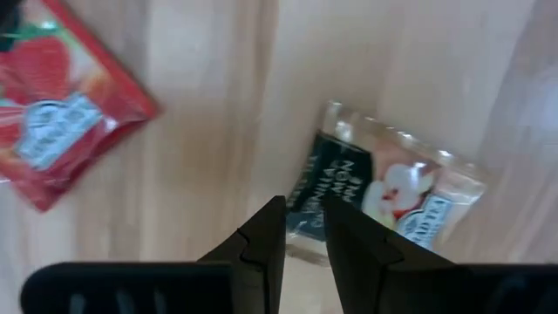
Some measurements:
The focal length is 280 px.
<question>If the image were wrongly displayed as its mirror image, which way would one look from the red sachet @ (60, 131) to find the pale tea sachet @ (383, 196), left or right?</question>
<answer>Left.</answer>
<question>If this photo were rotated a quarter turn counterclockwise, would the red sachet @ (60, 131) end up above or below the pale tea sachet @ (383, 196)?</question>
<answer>Below.</answer>
